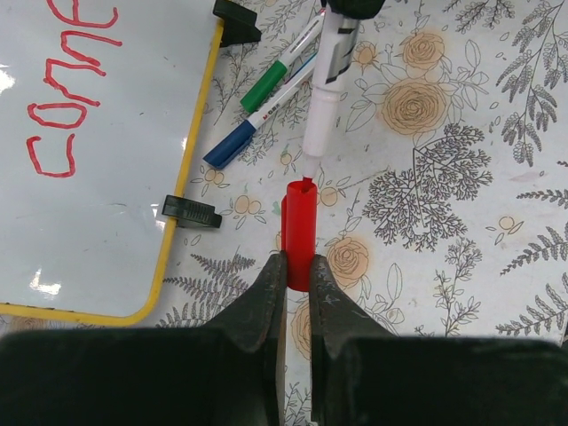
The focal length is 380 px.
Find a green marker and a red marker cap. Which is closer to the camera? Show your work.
Green marker: at (278, 74), depth ≈ 27.0 cm
Red marker cap: at (299, 226), depth ≈ 13.3 cm
Comparison: 13.3 < 27.0
Closer: red marker cap
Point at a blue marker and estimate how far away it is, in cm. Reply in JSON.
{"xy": [249, 129], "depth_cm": 26.5}
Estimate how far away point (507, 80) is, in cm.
22.5
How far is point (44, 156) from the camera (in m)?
0.218
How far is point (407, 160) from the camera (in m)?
0.232
